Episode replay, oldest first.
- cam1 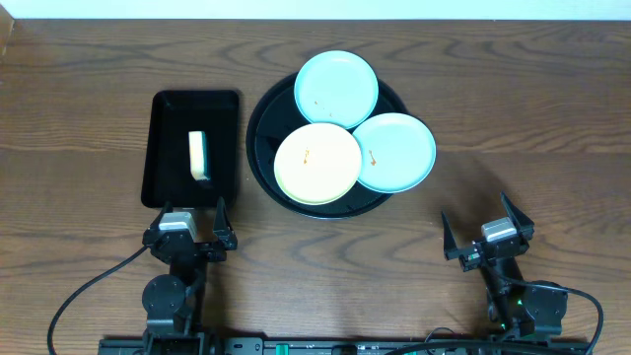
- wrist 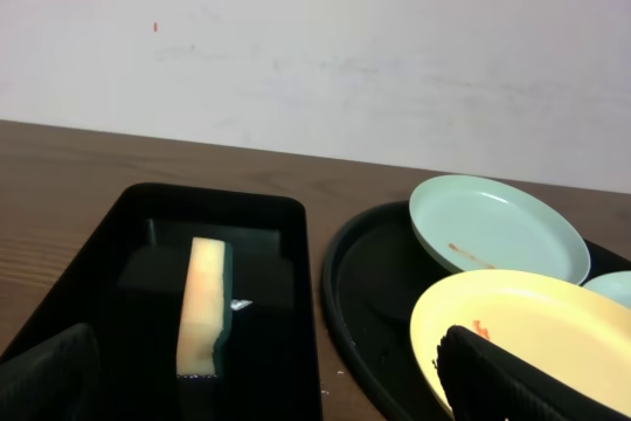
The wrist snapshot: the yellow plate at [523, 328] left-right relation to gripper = right
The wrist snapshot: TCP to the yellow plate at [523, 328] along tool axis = 0.162 m
